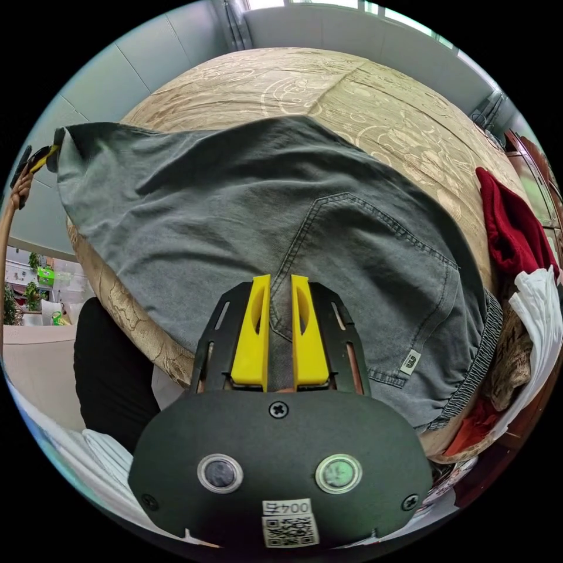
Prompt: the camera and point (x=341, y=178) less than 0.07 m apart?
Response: no

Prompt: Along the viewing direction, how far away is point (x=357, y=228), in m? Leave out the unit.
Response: 0.169

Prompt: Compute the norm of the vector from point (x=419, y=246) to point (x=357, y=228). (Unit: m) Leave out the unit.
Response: 0.089

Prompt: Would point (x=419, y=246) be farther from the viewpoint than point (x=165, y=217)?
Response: no

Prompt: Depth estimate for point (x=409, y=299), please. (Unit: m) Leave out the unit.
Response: 0.158

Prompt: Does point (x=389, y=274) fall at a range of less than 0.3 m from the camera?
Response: yes

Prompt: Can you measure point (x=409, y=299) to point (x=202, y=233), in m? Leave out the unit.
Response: 0.260

